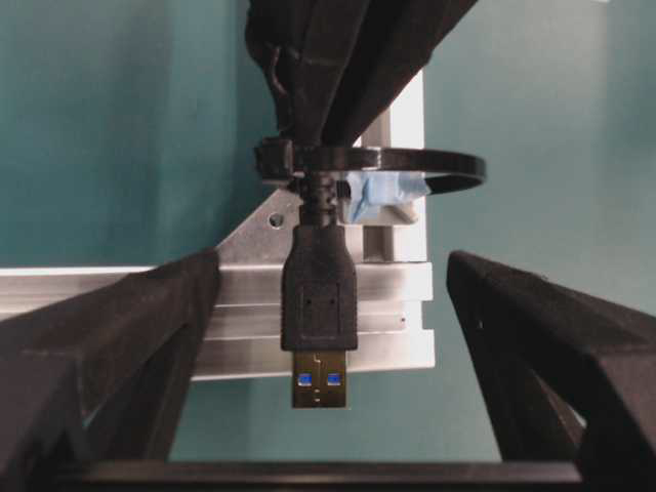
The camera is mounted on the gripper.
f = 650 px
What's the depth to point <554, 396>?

I'd estimate 0.128 m.

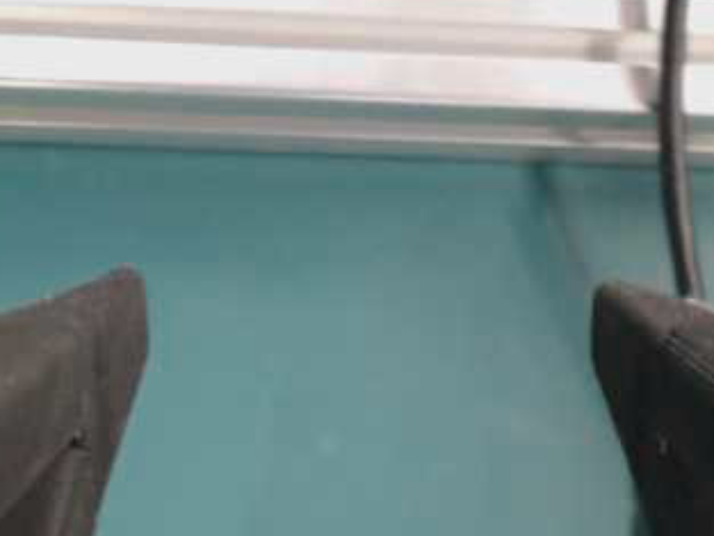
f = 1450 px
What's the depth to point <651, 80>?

I'd estimate 0.303 m.

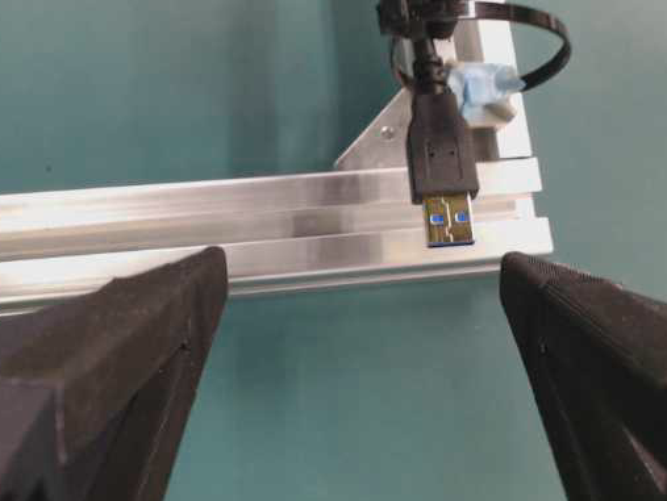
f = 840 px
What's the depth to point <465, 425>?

I'd estimate 0.254 m.

